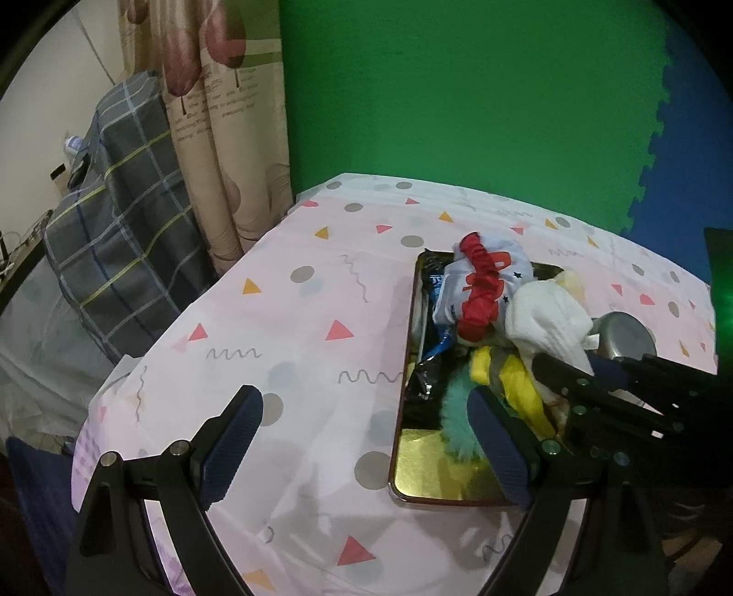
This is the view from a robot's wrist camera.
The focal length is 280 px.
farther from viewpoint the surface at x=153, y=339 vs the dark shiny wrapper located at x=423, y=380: the surface at x=153, y=339
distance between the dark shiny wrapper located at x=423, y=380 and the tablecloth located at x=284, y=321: 17 centimeters
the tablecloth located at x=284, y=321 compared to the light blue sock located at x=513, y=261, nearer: the light blue sock
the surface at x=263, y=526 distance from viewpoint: 16 centimeters
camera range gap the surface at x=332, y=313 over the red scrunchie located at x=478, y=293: 11 centimeters
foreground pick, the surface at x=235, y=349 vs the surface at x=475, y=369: the surface at x=475, y=369
